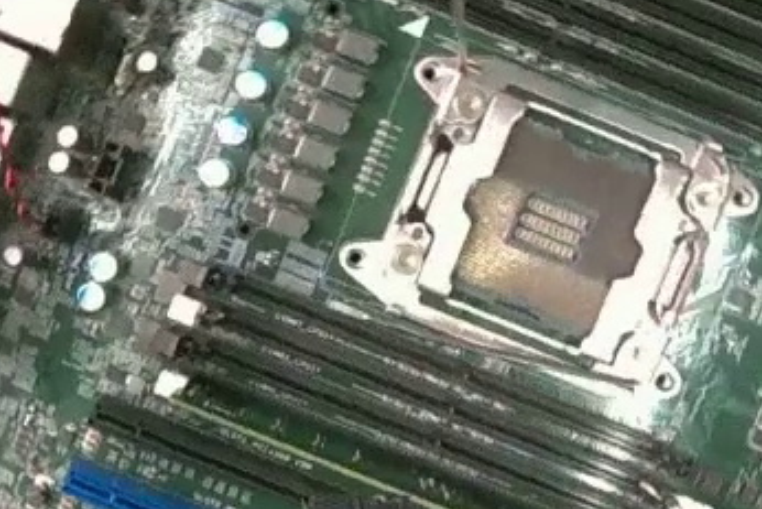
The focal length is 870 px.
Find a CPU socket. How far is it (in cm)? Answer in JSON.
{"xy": [553, 221], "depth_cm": 24.4}
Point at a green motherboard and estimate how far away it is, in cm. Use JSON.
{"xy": [225, 336], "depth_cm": 24.6}
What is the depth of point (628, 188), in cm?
24.0
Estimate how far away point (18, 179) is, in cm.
24.6
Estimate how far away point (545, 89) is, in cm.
24.1
